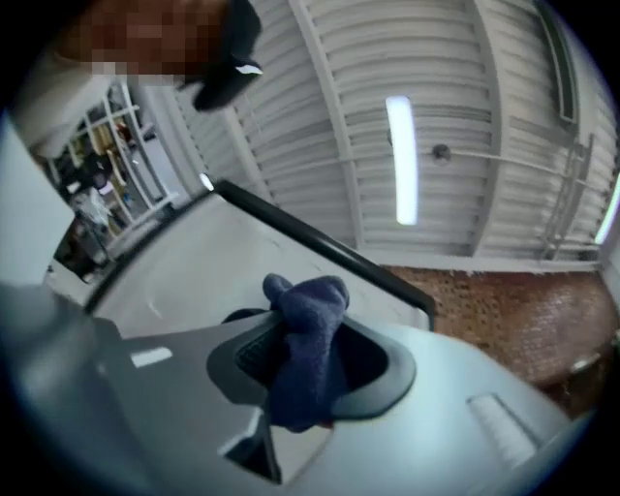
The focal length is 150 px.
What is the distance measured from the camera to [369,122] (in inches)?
45.46

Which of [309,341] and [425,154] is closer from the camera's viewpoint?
[309,341]

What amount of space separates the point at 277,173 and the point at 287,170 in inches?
7.32

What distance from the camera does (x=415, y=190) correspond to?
1094 mm

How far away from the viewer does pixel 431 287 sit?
1413 millimetres

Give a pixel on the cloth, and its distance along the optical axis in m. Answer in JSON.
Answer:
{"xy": [307, 342], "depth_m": 0.078}

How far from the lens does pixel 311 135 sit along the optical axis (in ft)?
4.76

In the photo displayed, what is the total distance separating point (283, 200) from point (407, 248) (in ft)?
6.58

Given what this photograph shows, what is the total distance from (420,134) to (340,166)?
3.000ft

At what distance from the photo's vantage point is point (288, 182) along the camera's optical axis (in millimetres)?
2014

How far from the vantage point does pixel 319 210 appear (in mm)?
2099

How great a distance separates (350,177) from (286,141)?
92.5 centimetres

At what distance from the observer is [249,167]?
1.99m

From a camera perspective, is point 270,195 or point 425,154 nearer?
point 425,154

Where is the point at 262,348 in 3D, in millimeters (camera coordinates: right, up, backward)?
(-29, -63, -74)

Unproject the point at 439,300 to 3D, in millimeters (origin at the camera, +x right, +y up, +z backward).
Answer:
(1448, -654, -1262)

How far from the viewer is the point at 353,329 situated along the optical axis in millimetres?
77

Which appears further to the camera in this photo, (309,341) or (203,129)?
(203,129)
